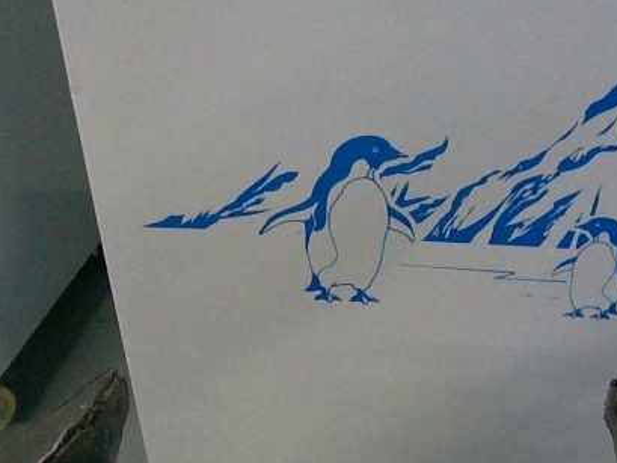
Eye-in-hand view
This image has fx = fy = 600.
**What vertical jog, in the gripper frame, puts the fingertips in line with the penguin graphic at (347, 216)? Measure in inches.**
4.0 inches down.

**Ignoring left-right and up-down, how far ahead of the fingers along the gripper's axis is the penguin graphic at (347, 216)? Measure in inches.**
11.4 inches.

